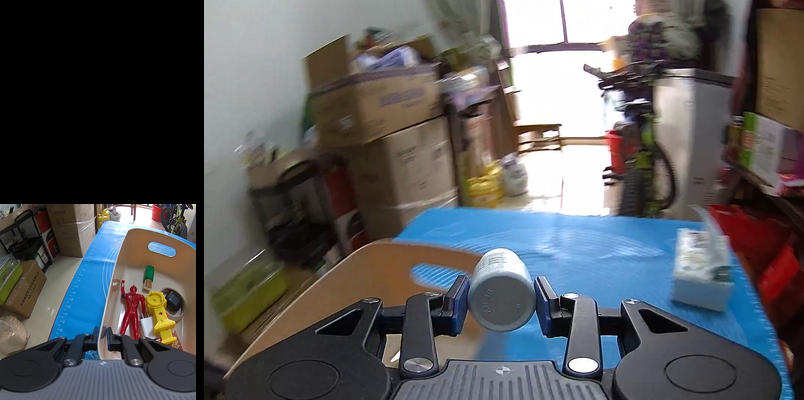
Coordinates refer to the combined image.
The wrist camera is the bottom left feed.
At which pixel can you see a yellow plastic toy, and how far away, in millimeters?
(159, 314), 199 millimeters

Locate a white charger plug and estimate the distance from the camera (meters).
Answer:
(146,326), 0.206 meters

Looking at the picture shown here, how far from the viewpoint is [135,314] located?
222 mm

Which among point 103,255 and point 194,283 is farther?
point 103,255

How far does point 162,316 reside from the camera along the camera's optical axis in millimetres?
188

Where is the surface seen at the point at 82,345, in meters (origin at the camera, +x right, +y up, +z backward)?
(-0.012, -0.033, -0.082)

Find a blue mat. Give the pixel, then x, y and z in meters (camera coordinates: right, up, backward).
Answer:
[79,288], at (-0.049, 0.035, -0.292)

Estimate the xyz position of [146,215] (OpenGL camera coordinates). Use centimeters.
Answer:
(99.7, 185.3, -169.0)

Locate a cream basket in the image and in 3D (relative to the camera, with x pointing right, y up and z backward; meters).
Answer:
[163,238], at (0.169, 0.166, -0.222)

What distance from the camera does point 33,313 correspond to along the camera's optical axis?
0.788m

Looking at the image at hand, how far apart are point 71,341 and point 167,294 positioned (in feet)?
0.841

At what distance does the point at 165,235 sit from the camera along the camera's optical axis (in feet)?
0.695

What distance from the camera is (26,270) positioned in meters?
0.694

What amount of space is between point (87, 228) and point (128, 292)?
0.939m

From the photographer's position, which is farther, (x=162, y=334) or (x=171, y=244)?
(x=171, y=244)

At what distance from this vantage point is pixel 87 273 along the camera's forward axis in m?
0.315

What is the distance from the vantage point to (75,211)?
0.621 m

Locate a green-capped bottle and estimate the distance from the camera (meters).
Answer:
[148, 276], 0.272 meters

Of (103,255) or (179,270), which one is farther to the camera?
(103,255)

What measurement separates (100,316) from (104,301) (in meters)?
0.038

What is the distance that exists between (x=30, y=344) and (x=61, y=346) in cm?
81.1

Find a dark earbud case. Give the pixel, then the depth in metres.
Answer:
[173,301], 0.230 metres

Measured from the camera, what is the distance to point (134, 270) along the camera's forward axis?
0.306 m
